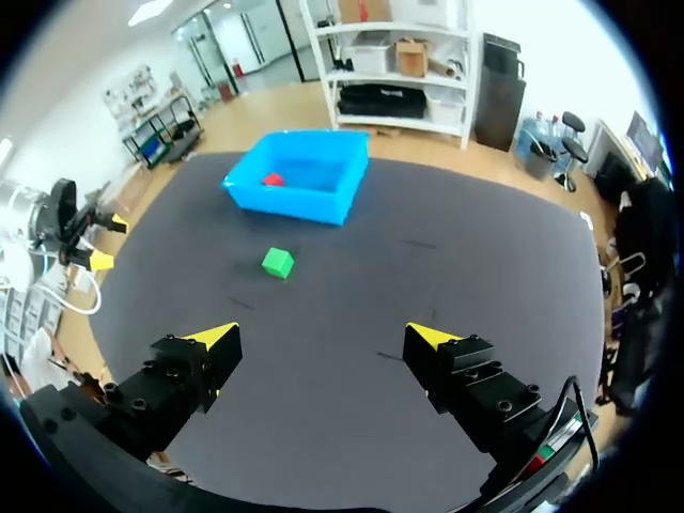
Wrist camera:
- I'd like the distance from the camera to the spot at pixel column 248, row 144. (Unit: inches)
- roughly 79.4 in
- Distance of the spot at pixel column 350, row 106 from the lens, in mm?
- roughly 1588 mm
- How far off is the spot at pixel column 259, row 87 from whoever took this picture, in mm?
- roughly 3101 mm
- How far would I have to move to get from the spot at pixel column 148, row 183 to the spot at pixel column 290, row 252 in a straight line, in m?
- roughly 3.416 m
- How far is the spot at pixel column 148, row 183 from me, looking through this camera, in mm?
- roughly 2388 mm
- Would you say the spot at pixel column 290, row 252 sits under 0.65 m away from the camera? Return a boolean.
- true
